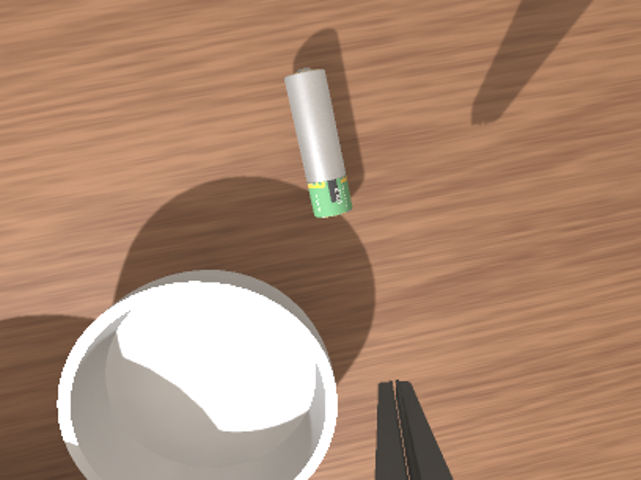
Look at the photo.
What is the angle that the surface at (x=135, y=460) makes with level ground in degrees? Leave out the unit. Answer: 79
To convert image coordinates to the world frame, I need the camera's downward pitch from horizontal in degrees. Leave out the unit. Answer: 76
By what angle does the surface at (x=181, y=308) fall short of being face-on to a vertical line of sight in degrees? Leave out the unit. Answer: 0
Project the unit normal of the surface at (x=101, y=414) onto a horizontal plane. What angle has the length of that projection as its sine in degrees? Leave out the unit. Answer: 78
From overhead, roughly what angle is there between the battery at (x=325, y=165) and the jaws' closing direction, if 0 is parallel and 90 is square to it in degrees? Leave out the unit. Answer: 81
